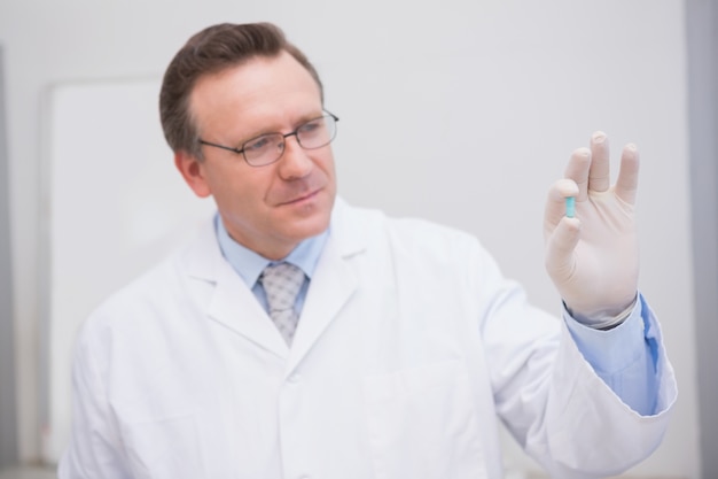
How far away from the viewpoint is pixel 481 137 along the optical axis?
1537 millimetres

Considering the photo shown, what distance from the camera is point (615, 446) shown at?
0.85m

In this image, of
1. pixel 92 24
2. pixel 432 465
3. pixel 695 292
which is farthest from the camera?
pixel 92 24

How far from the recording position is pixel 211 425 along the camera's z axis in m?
1.04

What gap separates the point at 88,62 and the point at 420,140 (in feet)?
3.07

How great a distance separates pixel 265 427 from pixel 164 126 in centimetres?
56

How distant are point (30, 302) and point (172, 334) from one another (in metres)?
0.99

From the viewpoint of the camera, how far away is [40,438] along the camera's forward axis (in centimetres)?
185

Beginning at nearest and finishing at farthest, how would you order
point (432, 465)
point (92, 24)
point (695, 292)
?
point (432, 465), point (695, 292), point (92, 24)

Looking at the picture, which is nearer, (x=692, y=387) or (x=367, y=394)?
(x=367, y=394)

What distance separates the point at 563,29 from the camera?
1.47m

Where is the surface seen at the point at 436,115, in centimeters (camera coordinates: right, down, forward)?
(18, -29, 156)

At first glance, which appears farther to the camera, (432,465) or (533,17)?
(533,17)

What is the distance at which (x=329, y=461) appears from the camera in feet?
3.25

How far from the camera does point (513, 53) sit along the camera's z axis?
4.92ft

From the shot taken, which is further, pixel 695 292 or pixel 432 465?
pixel 695 292

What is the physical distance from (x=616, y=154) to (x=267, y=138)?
0.80 m

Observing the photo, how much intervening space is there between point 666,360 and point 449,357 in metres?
0.33

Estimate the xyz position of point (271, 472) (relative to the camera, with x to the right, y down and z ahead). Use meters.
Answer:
(-0.13, 0.34, 0.99)

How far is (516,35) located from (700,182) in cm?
50

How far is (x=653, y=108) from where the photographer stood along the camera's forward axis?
4.69 feet

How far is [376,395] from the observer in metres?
1.02

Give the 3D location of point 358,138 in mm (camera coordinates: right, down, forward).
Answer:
(-1, -242, 1608)
